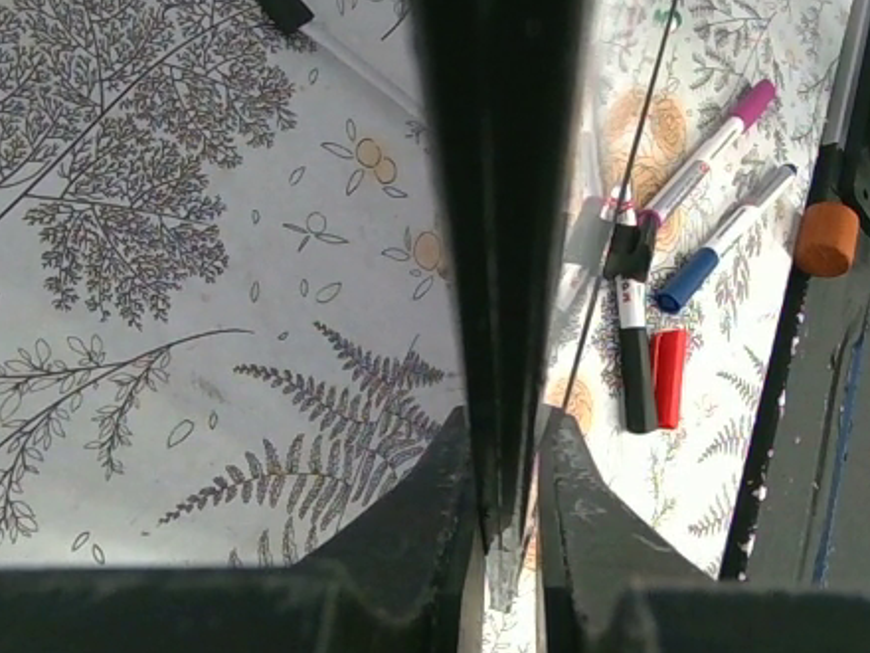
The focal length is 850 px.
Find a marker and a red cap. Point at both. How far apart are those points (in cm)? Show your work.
Marker: pixel (687, 279), depth: about 36.6 cm
Red cap: pixel (671, 343), depth: about 35.2 cm
Offset across the image: about 2.8 cm
Depth offset = 36.6 - 35.2 = 1.4 cm
Straight-line distance = sqrt(offset across the image^2 + depth offset^2) = sqrt(2.8^2 + 1.4^2) = 3.1 cm
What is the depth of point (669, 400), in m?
0.347
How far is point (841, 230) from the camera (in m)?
0.442
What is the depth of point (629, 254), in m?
0.339
